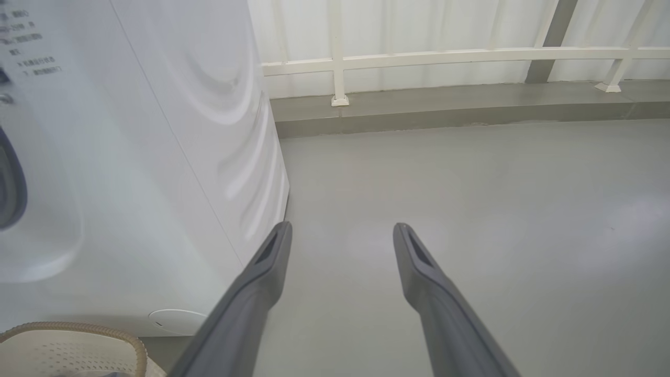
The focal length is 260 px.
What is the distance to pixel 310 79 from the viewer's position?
111.3 cm

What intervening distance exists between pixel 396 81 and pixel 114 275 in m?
1.172

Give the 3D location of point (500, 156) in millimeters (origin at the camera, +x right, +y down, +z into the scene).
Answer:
(525, -168, 823)

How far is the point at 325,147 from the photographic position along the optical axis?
3.239 ft

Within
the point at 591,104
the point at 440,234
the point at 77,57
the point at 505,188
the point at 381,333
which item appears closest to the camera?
the point at 77,57

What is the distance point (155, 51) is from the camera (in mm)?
221

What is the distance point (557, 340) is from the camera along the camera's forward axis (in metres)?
0.405

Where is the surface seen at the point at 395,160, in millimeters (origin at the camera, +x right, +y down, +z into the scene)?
(199, -164, 871)

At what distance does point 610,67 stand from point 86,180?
174.2cm

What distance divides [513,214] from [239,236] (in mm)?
629

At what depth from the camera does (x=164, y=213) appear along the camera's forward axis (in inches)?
9.55

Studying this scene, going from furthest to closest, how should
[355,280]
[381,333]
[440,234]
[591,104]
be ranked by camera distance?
1. [591,104]
2. [440,234]
3. [355,280]
4. [381,333]

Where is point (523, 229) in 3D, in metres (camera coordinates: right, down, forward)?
(0.432, 0.047, 0.591)

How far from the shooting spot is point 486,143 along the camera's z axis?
0.893m

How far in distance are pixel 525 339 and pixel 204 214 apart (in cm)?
51.8

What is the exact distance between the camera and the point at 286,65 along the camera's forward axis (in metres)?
1.001

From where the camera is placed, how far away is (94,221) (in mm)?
249

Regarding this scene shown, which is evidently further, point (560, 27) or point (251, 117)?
point (560, 27)

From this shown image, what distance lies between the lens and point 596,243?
537 millimetres

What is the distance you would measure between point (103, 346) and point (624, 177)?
48.55 inches

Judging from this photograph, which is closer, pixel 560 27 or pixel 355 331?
pixel 355 331

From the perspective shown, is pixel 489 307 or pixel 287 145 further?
pixel 287 145

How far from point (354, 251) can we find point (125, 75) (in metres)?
0.494
